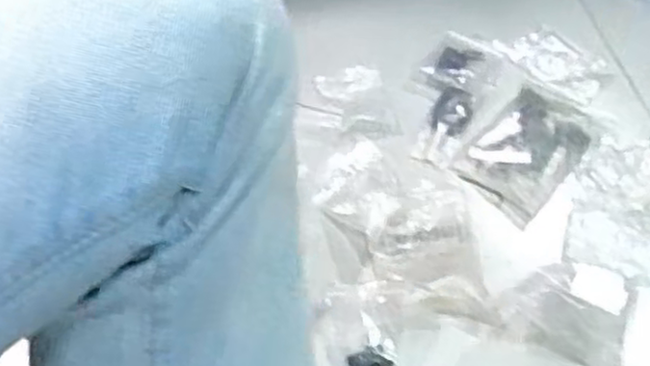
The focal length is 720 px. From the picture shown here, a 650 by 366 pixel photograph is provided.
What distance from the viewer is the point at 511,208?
0.686 meters

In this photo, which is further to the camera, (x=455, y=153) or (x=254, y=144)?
(x=455, y=153)

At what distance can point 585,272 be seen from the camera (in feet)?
1.962

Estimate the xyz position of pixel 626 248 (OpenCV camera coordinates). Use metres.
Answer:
(0.268, 0.059, 0.657)

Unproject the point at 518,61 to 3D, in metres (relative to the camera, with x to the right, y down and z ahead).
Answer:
(0.203, -0.128, 0.771)

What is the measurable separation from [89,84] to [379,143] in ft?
1.611

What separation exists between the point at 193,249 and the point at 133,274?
0.026 m

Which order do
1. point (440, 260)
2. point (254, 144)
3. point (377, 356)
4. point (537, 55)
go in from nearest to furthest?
1. point (254, 144)
2. point (377, 356)
3. point (440, 260)
4. point (537, 55)

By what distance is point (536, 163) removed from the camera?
703 mm

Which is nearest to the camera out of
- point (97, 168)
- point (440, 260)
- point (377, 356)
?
point (97, 168)

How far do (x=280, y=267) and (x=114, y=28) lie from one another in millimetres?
160

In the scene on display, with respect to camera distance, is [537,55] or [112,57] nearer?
[112,57]

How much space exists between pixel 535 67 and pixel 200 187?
58.3cm

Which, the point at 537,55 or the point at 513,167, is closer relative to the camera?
the point at 513,167

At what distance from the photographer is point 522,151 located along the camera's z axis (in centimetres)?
70.8

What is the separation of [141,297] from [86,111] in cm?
8.6

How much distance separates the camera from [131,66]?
24.8 centimetres

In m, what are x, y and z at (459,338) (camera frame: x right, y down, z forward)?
(0.115, 0.133, 0.621)

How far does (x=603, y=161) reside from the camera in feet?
2.321

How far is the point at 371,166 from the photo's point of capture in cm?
69.5

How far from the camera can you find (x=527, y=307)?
598 mm

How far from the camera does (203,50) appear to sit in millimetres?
256

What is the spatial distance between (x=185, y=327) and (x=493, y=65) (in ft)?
1.796
